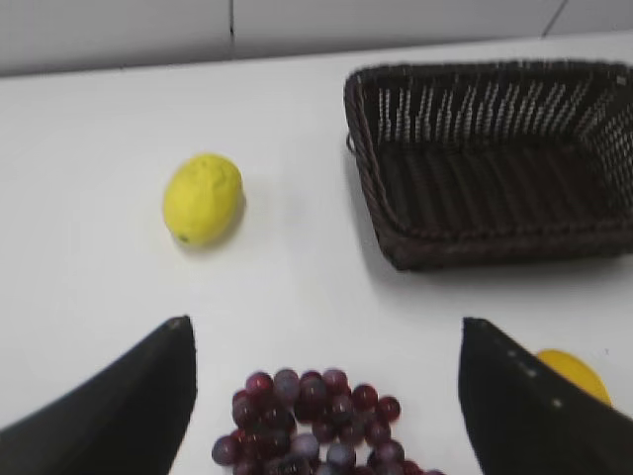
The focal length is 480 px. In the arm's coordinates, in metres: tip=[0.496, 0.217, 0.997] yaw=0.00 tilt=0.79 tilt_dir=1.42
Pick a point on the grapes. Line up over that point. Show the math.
Grapes: pixel (316, 427)
Spot straight below the gripper: (274, 404)
Offset right in the picture ~ 0.026 m
Offset up in the picture ~ -0.011 m
Picture right, in the arm's axes = (cos(yaw), sin(yaw)) = (cos(0.00), sin(0.00)) = (1.000, 0.000)
Picture up, in the arm's axes = (-sin(yaw), cos(yaw)) = (0.000, 1.000)
Move = offset right * picture right + offset up * picture up = 0.026 * (1.000, 0.000) + (-0.011) * (0.000, 1.000) = (0.026, -0.011) m
Target = tip + move = (0.496, 0.217) + (0.026, -0.011) = (0.522, 0.206) m
Distance to move = sqrt(0.026**2 + (-0.011)**2) = 0.028 m
Lined up before the move (within 0.02 m)? 0.028 >= 0.02, so no
